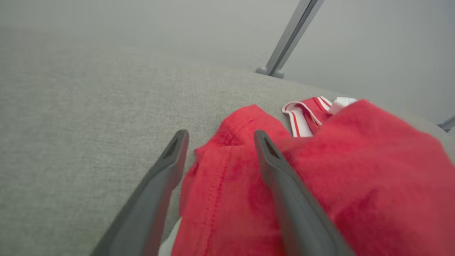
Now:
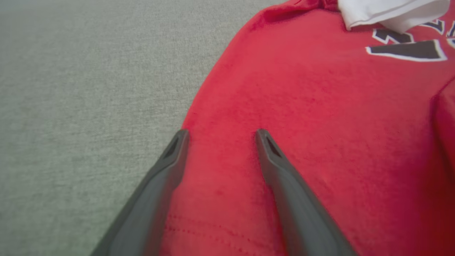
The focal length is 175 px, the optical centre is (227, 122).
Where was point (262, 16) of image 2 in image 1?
hidden
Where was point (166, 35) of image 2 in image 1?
hidden
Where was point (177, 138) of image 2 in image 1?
on the gripper
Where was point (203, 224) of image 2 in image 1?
moved
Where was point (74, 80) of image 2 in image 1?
[53, 223]
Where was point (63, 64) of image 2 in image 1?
[44, 183]
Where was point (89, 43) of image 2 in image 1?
[84, 149]
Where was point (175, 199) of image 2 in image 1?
moved
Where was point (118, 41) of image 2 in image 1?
[120, 157]
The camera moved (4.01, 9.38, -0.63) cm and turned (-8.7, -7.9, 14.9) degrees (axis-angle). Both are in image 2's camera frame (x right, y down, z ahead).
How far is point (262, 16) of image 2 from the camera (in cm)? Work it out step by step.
Same point in image 1: hidden, so can't triangulate
Estimated depth ≈ 15.6 cm
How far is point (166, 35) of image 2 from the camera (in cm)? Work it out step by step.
Same point in image 1: hidden, so can't triangulate
Estimated depth ≈ 15.4 cm
